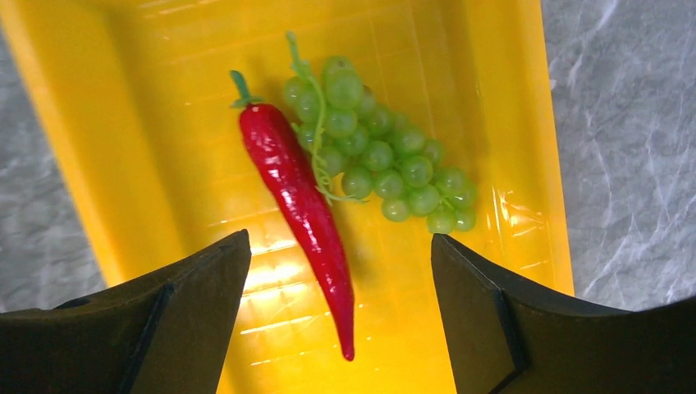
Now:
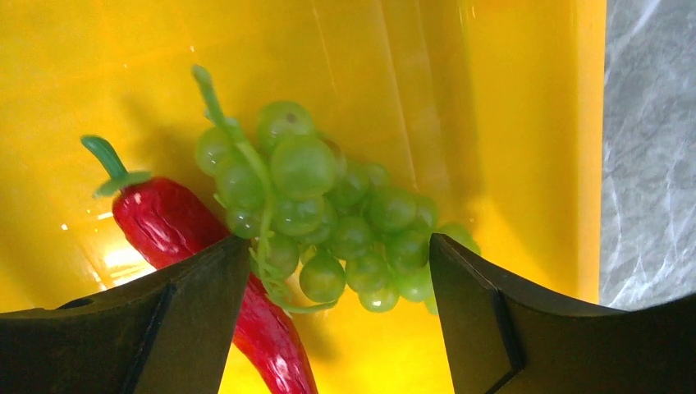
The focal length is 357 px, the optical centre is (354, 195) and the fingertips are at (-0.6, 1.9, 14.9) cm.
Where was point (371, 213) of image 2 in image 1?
[394, 143]
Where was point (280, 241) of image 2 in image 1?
[330, 148]
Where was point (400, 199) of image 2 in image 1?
[413, 131]
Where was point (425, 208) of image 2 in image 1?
[434, 146]
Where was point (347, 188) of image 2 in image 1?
[377, 119]
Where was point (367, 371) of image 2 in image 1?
[393, 294]
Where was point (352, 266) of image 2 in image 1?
[378, 177]
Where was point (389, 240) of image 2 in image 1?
[404, 160]
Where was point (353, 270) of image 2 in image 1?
[378, 180]
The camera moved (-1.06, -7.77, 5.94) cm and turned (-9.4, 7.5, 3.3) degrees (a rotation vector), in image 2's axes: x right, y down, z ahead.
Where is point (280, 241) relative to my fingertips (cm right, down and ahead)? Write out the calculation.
In image 1: (330, 148)
Lens distortion: small
Corrected for the turn = (330, 148) rotated by (9.4, -7.5, -3.3) degrees = (276, 88)
Disparity in y = 88 − 241 = -153 px
Pixels from centre = 88 − 195 = -107 px
Depth = (focal length × move down − pixels from centre × move ahead) / disparity = (357 × (-7.77) − (-107) × 5.94) / (-153) = (-2773.89 − (-635.58)) / (-153) = -2138.31 / (-153) = 14.0 cm
Right of the camera = (x − centre x) × depth / focal length = (280 − 354) × 14.0 / 357 = -2.9 cm
Down from the camera = (y − centre y) × depth / focal length = (241 − 195) × 14.0 / 357 = 1.8 cm
From the fingertips = (right, down, depth) − fingertips = (-2.9, 1.8, 14.0) − (-0.6, 1.9, 14.9) = (-2.3, -0.1, -0.9) cm
Would closing now pinch that exact spot? maybe
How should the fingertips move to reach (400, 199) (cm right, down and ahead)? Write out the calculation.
In image 1: (413, 131)
Lens distortion: small
Corrected for the turn = (413, 131) rotated by (9.4, -7.5, -3.3) degrees = (362, 67)
Disparity in y = 67 − 199 = -132 px
Pixels from centre = 67 − 195 = -128 px
Depth = (focal length × move down − pixels from centre × move ahead) / disparity = (357 × (-7.77) − (-128) × 5.94) / (-132) = (-2773.89 − (-760.32)) / (-132) = -2013.57 / (-132) = 15.3 cm
Right of the camera = (x − centre x) × depth / focal length = (400 − 354) × 15.3 / 357 = 2.0 cm
Down from the camera = (y − centre y) × depth / focal length = (199 − 195) × 15.3 / 357 = 0.2 cm
From the fingertips = (right, down, depth) − fingertips = (2.0, 0.2, 15.3) − (-0.6, 1.9, 14.9) = (2.6, -1.7, 0.4) cm
Would closing now pinch that exact spot? no
